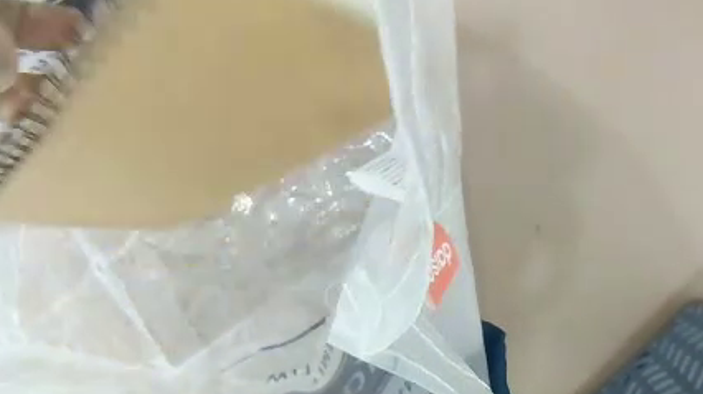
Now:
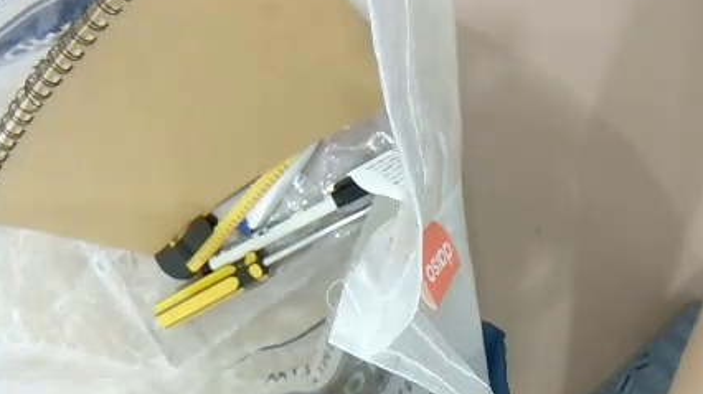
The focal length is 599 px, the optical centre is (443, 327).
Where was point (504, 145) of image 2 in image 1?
[504, 146]
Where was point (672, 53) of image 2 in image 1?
[672, 53]
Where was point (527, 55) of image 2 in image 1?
[527, 55]
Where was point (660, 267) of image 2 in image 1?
[660, 267]
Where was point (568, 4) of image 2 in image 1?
[568, 4]
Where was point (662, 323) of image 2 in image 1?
[662, 323]
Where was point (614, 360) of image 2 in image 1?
[615, 359]
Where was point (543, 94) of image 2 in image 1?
[543, 95]
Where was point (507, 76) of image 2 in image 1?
[507, 77]
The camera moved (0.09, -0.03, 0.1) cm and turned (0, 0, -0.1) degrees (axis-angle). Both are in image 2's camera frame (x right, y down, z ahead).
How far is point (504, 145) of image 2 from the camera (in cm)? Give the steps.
In image 1: (504, 146)
Lens distortion: small
Corrected for the turn = (504, 146) rotated by (0, 0, 0.1) degrees = (504, 146)
Shift in y = 146 - 145 = 1 px, too small to triangulate
Estimated depth ≈ 35.3 cm
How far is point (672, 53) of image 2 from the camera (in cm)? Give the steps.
In image 1: (672, 53)
Lens distortion: too large to triangulate
Estimated depth ≈ 33.9 cm
